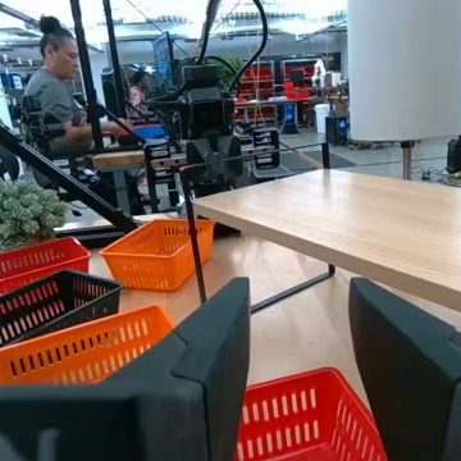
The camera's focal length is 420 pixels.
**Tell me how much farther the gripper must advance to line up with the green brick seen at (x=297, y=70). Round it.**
Not in frame

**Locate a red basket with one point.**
(x=305, y=418)

